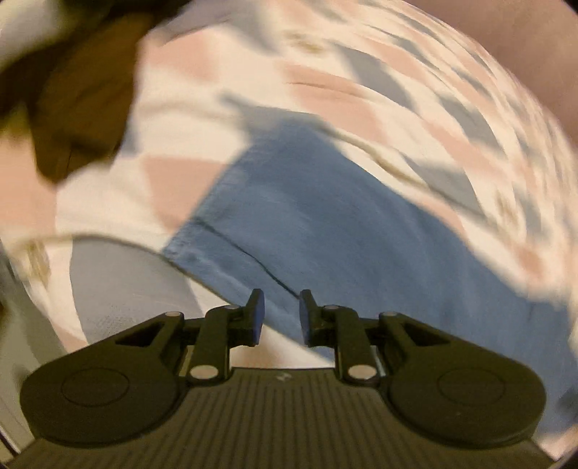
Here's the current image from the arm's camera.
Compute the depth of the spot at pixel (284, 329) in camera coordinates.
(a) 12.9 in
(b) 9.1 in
b

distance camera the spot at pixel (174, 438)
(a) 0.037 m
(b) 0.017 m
a

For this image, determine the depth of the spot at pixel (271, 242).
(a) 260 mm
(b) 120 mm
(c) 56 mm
a

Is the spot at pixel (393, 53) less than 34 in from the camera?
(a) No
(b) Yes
b

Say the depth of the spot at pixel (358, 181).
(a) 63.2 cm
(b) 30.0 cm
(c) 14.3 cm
b

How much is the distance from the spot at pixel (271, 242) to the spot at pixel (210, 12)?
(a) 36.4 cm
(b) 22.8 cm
a

